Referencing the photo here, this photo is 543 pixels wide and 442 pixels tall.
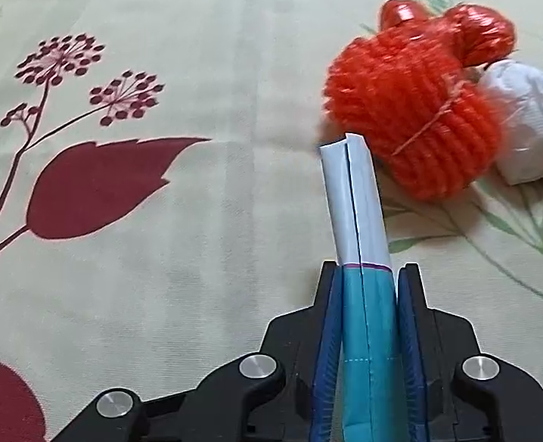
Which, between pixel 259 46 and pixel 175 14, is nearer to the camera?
pixel 259 46

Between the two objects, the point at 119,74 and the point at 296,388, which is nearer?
the point at 296,388

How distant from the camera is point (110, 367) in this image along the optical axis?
144 millimetres

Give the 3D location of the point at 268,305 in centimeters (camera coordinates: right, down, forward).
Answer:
(-0.1, 2.9, 15.9)

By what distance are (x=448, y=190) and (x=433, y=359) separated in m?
0.105

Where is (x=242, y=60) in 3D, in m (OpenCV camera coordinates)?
(-0.018, -0.086, 0.244)

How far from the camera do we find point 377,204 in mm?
132

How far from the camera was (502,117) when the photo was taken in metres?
0.178

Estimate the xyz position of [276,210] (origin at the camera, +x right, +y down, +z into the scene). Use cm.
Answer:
(0.2, -0.4, 18.3)

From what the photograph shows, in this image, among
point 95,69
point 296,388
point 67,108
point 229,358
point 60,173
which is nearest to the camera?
point 296,388

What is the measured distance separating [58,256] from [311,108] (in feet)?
0.439

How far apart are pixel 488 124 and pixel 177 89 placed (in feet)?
0.492

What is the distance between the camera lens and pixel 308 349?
0.087 metres

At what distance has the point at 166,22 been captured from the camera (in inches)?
10.61

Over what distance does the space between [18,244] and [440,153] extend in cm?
17.1

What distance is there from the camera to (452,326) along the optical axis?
88 mm

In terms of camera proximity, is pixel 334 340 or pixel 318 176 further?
pixel 318 176

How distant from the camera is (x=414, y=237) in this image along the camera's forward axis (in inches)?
6.91

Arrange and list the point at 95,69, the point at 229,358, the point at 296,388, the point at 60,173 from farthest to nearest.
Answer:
the point at 95,69 > the point at 60,173 > the point at 229,358 > the point at 296,388

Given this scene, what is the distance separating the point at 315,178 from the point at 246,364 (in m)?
0.123

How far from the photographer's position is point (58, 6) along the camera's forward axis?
28.8cm

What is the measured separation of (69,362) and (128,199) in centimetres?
7.1

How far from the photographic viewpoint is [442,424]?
0.066 meters
